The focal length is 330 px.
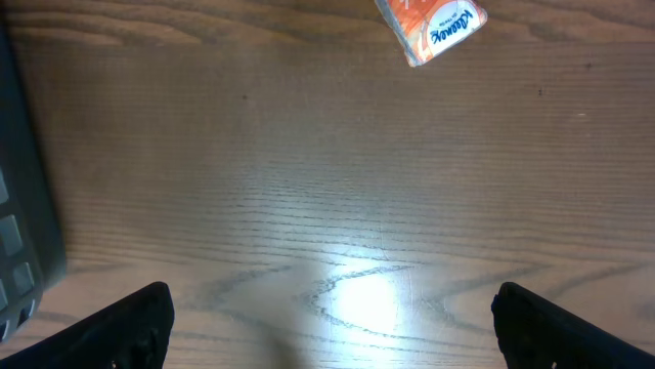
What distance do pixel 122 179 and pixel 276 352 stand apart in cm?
20.8

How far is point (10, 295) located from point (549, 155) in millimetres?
416

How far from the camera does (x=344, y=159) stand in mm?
268

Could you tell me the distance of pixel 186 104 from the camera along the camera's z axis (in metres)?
0.259

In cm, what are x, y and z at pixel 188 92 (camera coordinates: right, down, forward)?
(-10.9, -7.2, 25.7)

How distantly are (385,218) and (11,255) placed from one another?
27.9 cm

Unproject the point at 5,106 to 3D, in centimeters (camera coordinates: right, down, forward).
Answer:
(-23.7, -5.8, 24.0)

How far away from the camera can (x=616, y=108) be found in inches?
10.00

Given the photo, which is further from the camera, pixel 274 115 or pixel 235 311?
pixel 235 311

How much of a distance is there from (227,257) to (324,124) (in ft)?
0.470

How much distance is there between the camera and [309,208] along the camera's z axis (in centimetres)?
27.9

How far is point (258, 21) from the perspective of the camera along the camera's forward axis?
243 mm

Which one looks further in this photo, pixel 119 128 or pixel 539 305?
pixel 119 128

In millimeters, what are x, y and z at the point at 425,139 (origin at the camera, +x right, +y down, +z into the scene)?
(75, -36, 263)

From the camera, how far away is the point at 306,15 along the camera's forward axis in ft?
0.794

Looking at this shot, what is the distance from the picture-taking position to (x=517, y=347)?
80 millimetres

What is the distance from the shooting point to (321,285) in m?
0.296

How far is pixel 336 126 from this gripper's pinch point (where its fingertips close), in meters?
0.185

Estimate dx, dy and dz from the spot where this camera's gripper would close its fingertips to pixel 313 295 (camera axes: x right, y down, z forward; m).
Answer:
(-0.014, 0.065, 0.204)

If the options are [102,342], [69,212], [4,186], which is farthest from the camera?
[69,212]

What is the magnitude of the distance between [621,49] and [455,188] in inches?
6.10

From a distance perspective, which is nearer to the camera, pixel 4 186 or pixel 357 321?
pixel 4 186

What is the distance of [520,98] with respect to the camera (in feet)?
0.833

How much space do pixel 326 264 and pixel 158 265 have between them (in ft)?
0.493

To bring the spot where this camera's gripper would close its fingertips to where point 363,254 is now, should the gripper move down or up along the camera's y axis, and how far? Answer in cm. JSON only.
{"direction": "down", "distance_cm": 2.6}

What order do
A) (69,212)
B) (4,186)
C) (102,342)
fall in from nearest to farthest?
1. (102,342)
2. (4,186)
3. (69,212)

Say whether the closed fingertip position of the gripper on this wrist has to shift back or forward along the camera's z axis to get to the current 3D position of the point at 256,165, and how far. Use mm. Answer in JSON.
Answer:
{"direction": "forward", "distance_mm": 175}
